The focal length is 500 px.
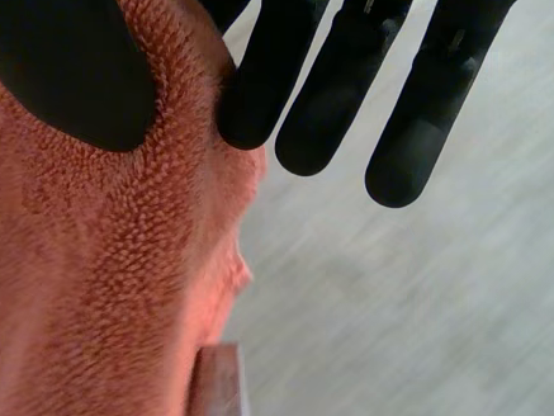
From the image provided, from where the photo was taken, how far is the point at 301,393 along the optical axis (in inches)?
20.10

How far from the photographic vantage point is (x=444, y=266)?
1.766ft

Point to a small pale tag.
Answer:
[221, 403]

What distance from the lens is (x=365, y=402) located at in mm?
518

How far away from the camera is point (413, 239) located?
55.8 cm

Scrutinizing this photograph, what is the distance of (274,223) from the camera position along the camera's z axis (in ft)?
1.842

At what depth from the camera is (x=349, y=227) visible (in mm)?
572

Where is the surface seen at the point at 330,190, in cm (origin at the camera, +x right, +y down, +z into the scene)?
(6.0, -2.0, 58.3)

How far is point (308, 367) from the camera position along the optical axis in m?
0.520

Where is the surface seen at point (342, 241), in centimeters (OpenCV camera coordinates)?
(7.3, 3.7, 56.7)

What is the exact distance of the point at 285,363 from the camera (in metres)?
0.517
